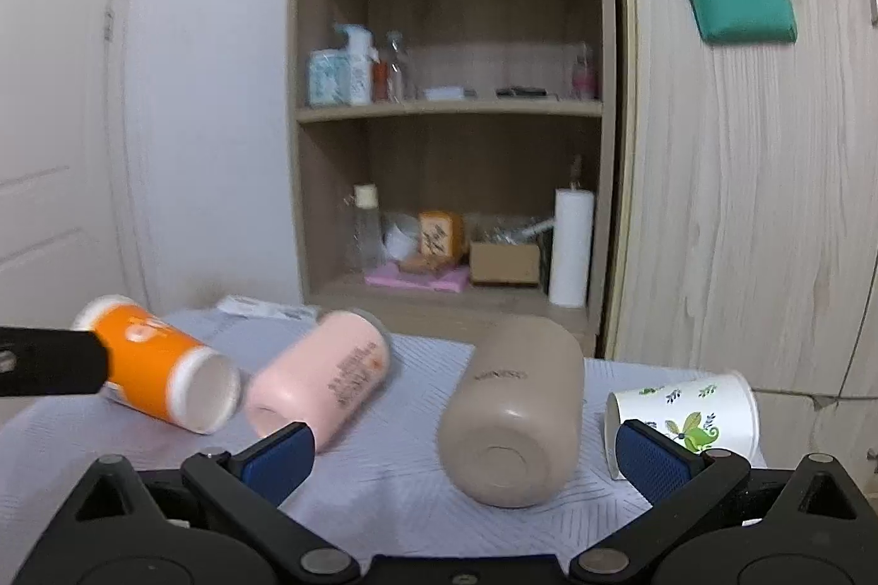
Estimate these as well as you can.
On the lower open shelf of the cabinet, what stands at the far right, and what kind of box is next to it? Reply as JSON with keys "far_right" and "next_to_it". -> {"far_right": "white roll", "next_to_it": "brown box"}
Before I do anything, I need to know how wide the taupe tumbler at pixel (514, 413) is. -> about 2.7 inches
Width across the pink tumbler at pixel (318, 382), please. -> about 2.4 inches
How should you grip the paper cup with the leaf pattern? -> Gently, so it isn't crushed
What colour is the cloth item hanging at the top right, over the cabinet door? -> Green
